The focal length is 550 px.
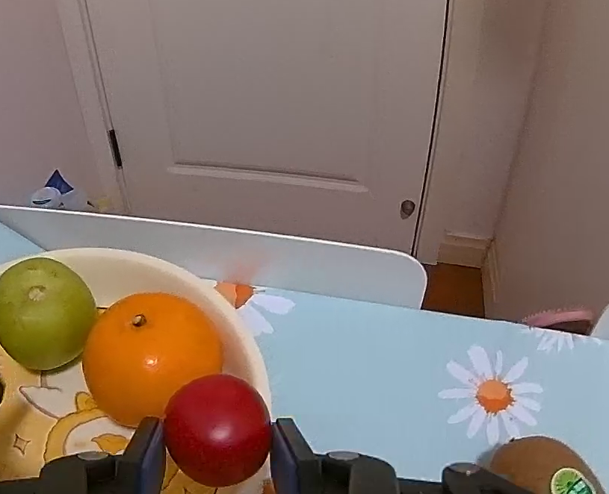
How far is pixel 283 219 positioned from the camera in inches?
56.77

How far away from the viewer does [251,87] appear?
3.923ft

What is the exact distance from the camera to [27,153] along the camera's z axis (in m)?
1.076

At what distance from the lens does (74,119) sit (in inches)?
49.24

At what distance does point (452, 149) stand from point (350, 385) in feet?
3.421

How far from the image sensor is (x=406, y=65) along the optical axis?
1101mm

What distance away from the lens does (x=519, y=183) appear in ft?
3.785

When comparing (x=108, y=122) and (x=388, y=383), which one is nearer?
(x=388, y=383)

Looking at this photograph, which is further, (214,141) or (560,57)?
(214,141)

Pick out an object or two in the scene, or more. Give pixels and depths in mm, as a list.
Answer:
- tabletop (393,356): 278 mm
- white door (266,42): 1118 mm
- bigger red fruit (217,430): 127 mm
- kiwi (550,483): 190 mm

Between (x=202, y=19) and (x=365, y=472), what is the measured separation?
3.793 ft

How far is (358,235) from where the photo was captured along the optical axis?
1.442 meters

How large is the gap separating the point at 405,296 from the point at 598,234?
54.2 cm

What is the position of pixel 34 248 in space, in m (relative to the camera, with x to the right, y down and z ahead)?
(-0.162, -0.001, 0.310)

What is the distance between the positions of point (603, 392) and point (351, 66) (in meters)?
0.975

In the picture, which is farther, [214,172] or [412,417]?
[214,172]

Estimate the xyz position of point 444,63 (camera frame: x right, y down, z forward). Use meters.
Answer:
(0.296, -0.378, 1.080)

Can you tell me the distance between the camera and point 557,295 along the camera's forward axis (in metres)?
0.844
